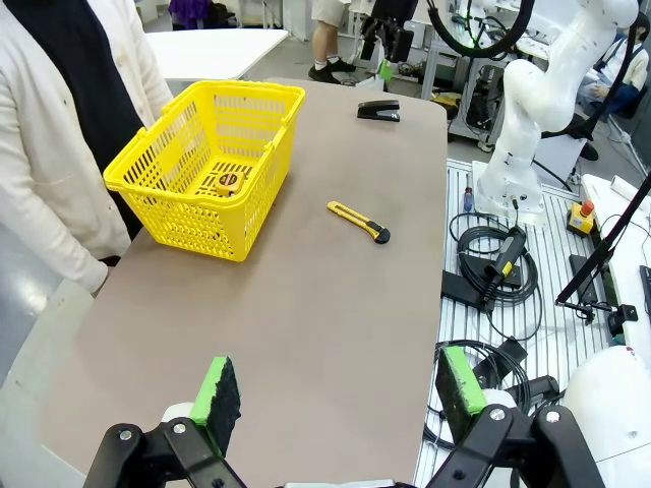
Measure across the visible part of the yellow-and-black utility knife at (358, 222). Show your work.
True span ~ 14.1 cm
Edge pixels: (328, 205), (388, 239)
Apparent span = sqrt((388 - 328)**2 + (239 - 205)**2) = 69 px
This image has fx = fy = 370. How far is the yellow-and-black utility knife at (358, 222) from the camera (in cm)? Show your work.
Depth = focal length * true span / apparent span = 370 * 14.1 / 69 = 75.6 cm
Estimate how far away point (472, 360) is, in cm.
68.9
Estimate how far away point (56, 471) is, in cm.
101.7
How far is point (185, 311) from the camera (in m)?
0.583
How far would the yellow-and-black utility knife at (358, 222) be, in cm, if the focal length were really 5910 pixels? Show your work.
Depth = focal length * true span / apparent span = 5910 * 14.1 / 69 = 1207.7 cm
